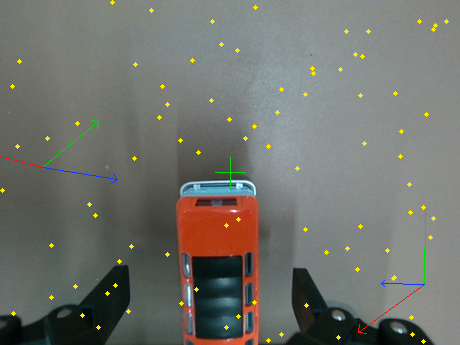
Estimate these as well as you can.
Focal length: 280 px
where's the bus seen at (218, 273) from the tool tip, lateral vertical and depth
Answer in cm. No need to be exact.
right by 0 centimeters, then up by 1 centimeter, then back by 1 centimeter
